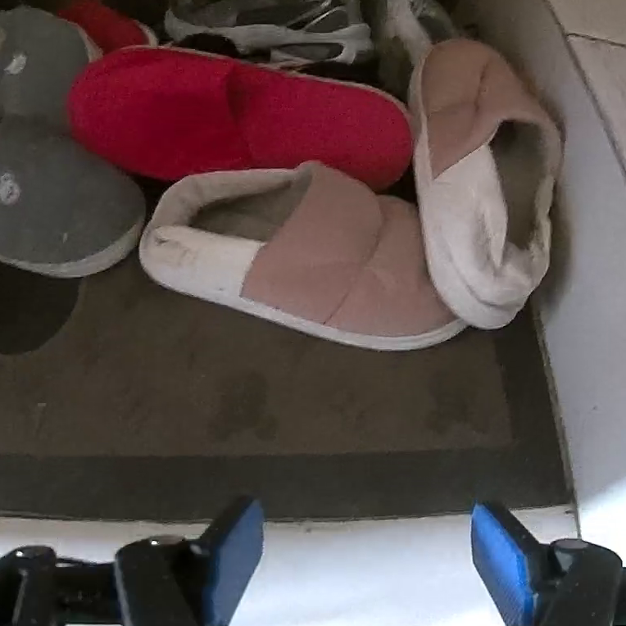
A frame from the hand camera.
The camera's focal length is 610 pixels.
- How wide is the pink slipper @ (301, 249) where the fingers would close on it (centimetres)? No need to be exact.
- Approx. 12 cm
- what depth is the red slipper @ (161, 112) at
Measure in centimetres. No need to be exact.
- Approx. 40 cm
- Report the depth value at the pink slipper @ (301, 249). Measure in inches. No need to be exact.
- Approx. 16 in
